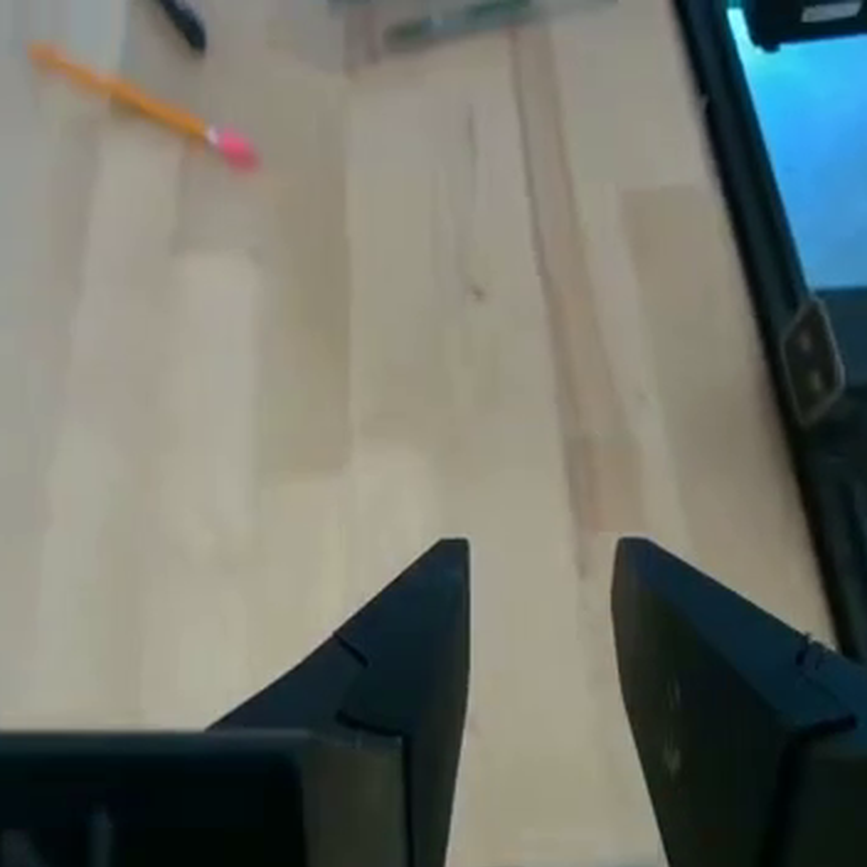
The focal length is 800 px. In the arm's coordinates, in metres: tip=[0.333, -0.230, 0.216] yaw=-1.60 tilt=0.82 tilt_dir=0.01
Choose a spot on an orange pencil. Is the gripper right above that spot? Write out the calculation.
Orange pencil: at (222, 139)
Spot straight below the gripper: (524, 761)
Error right in the image ≈ -0.158 m
Error up in the image ≈ 0.325 m
Image right, in the arm's axes = (cos(yaw), sin(yaw)) = (cos(-1.60), sin(-1.60)) = (-0.029, -1.000)
Image up, in the arm's axes = (-sin(yaw), cos(yaw)) = (1.000, -0.029)
Move = error right × image right + error up × image up = -0.158 × (-0.029, -1.000) + 0.325 × (1.000, -0.029) = (0.330, 0.149) m
Goal = tip + move = (0.333, -0.230) + (0.330, 0.149) = (0.663, -0.081) m
Length of the move = √(0.330² + 0.149²) = 0.362 m
Lined up (within 0.02 m)? 0.362 ≥ 0.02, so no
